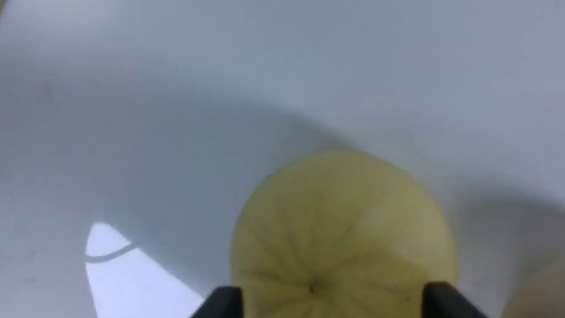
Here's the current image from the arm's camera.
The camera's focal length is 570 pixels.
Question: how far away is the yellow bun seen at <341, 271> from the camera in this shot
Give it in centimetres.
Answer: 12.1 centimetres.

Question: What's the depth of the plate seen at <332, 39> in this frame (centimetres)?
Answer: 15.2 centimetres.

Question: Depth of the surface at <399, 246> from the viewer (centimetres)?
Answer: 12.3 centimetres.

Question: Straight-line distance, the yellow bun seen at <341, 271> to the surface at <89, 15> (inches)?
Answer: 4.1 inches.

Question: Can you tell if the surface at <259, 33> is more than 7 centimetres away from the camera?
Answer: Yep.

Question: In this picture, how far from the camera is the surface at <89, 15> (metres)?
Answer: 0.166 metres.

